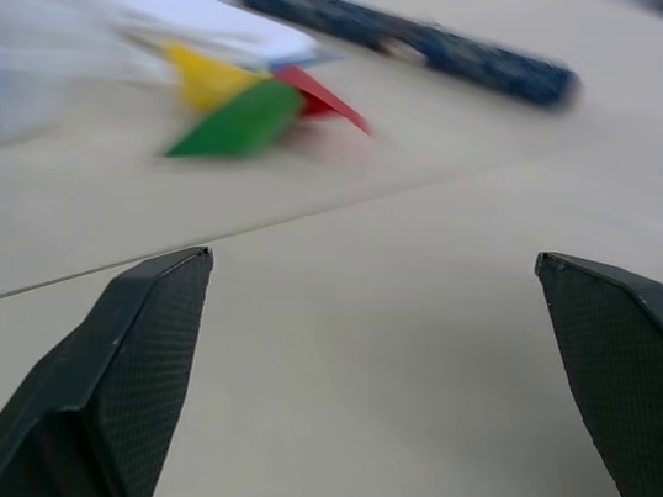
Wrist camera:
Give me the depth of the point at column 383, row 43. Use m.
0.429 meters.
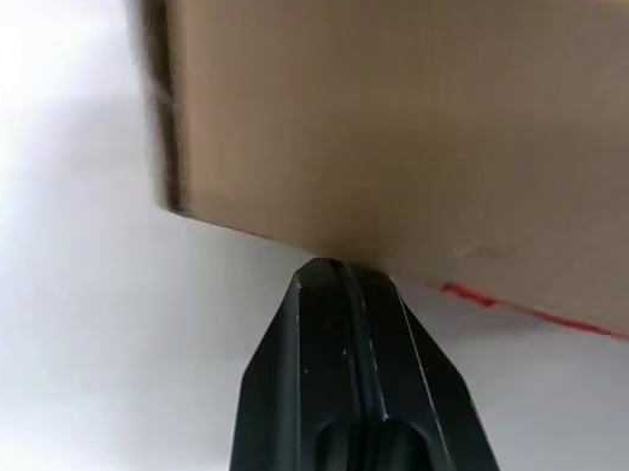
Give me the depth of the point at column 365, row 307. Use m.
0.070 meters.
